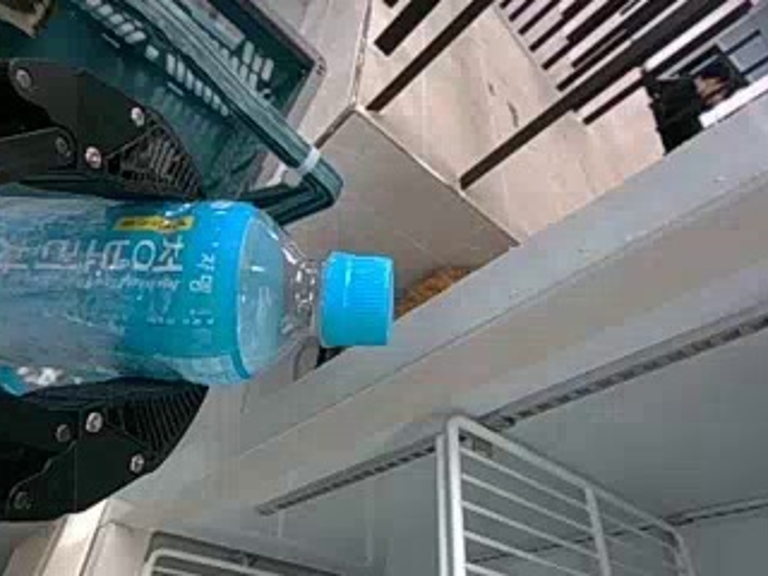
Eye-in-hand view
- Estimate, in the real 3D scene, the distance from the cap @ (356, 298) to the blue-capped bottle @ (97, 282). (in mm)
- 86 mm
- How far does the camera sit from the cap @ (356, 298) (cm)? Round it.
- 18 cm
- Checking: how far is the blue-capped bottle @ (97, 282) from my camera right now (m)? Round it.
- 0.17 m
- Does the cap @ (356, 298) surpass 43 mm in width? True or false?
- False
